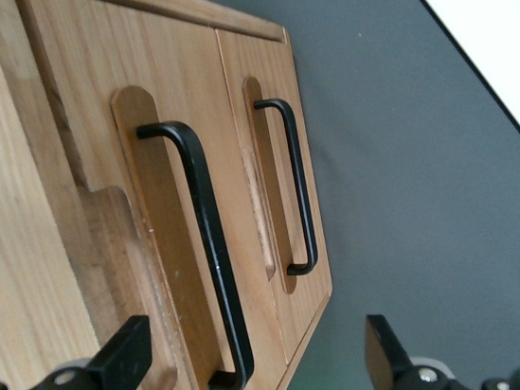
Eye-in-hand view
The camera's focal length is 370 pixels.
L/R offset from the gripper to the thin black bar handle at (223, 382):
left 2.5 centimeters
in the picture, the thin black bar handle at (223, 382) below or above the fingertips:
below
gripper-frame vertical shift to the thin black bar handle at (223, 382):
down 7.2 centimeters
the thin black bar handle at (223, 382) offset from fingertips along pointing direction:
6.3 centimeters
